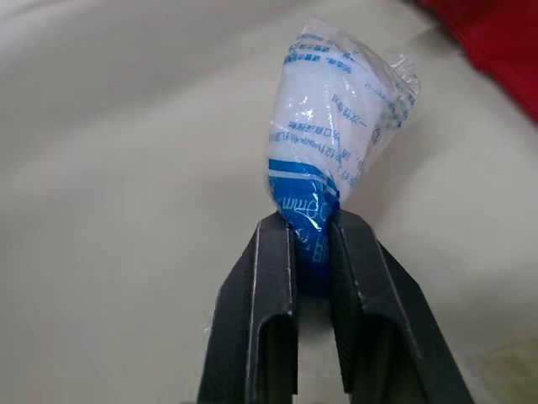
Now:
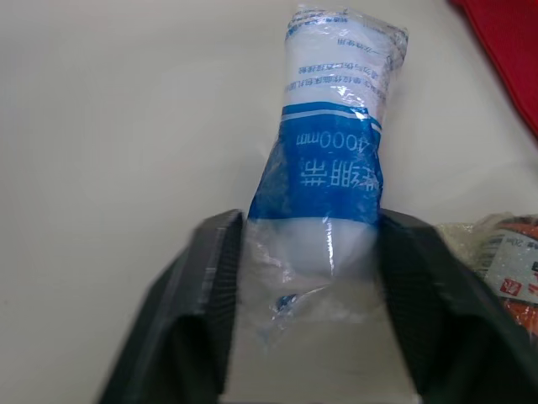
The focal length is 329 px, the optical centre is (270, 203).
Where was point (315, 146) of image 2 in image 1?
moved
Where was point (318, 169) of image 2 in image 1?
moved
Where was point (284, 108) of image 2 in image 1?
moved
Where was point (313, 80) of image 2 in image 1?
moved
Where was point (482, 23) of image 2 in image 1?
[516, 88]
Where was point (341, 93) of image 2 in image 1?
moved
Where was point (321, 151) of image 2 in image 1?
moved
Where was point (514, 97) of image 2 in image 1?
out of view
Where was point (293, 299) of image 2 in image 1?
out of view
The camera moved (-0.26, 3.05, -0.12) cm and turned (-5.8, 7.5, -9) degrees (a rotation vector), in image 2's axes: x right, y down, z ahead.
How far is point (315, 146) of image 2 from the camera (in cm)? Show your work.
Same point in image 1: it moved, so can't triangulate
Estimated depth ≈ 9.1 cm
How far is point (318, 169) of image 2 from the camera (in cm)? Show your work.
Same point in image 1: it moved, so can't triangulate
Estimated depth ≈ 9.0 cm
